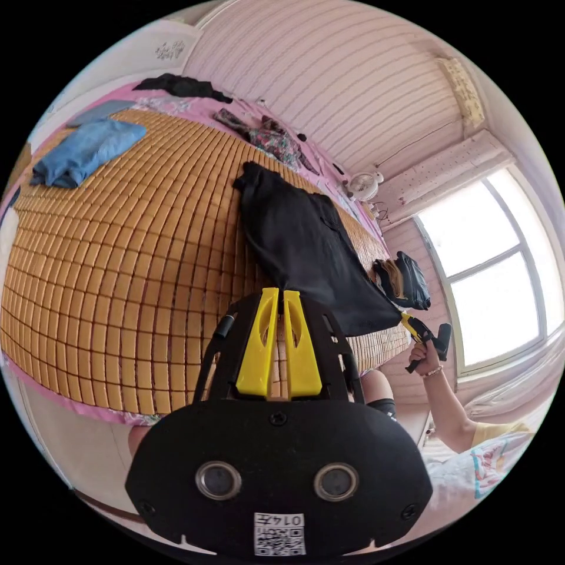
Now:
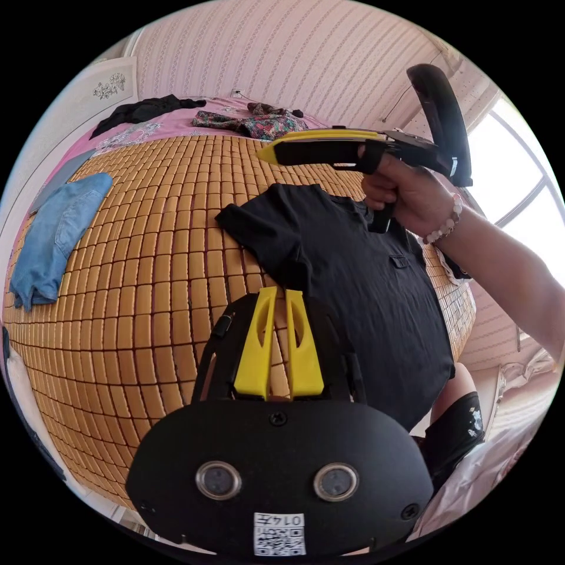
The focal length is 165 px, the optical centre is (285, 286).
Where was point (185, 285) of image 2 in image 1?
[169, 207]
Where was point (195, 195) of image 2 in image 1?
[195, 165]
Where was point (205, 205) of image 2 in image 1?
[199, 172]
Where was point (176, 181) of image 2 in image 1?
[187, 152]
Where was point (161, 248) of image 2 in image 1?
[163, 184]
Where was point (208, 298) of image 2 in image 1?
[179, 217]
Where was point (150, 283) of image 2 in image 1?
[149, 199]
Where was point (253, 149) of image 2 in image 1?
[248, 151]
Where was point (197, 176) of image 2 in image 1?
[201, 154]
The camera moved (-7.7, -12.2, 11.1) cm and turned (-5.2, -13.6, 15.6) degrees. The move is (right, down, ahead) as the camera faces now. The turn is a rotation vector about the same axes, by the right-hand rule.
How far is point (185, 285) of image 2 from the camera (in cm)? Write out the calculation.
Match in image 1: (169, 207)
Lens distortion: too large to triangulate
Estimated depth: about 18.6 cm
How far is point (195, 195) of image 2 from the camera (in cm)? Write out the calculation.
Match in image 1: (195, 165)
Lens distortion: too large to triangulate
Estimated depth: about 23.9 cm
